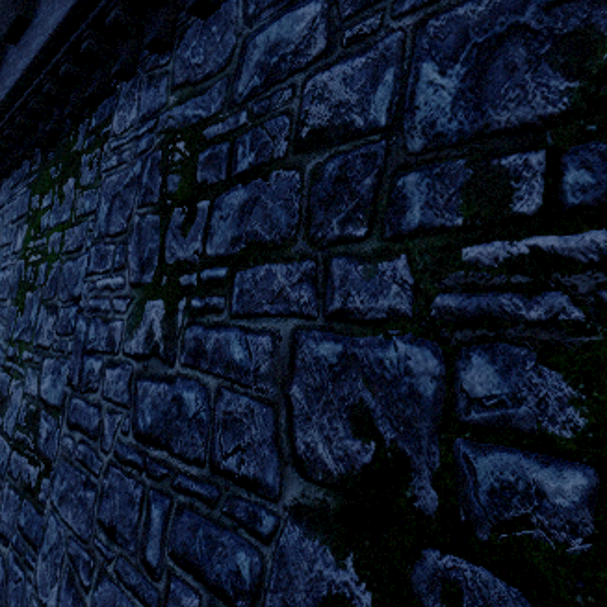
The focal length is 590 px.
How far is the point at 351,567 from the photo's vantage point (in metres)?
3.03

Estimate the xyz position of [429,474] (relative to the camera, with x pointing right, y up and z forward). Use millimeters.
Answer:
(543, -717, 2710)

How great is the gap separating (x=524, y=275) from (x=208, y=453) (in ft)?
8.59

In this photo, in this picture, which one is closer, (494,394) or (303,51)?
(494,394)

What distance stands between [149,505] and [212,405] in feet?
3.78

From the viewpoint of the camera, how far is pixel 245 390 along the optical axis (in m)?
3.95

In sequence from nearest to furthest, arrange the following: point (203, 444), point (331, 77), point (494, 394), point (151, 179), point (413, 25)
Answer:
point (494, 394)
point (413, 25)
point (331, 77)
point (203, 444)
point (151, 179)

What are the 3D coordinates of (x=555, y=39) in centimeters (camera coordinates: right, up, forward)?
(106, 111, 238)

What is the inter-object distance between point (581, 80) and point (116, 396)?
4.78 meters

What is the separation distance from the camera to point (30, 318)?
8.78 m

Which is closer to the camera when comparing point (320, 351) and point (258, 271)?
point (320, 351)

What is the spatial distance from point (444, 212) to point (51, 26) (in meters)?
8.60

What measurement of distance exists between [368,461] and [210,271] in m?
2.10

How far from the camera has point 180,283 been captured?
4.93 m

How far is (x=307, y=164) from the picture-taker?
3.70 meters

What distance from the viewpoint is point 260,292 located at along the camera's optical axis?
3.95m

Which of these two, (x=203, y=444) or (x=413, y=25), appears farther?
(x=203, y=444)

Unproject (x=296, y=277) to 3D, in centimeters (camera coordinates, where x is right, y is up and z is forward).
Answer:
(-5, 18, 366)

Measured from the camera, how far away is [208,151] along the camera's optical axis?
486cm

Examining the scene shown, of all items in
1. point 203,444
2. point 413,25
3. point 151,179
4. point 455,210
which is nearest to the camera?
point 455,210

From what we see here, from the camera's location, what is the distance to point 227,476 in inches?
158

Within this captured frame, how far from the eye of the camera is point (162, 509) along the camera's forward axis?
465 centimetres

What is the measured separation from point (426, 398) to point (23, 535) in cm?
636
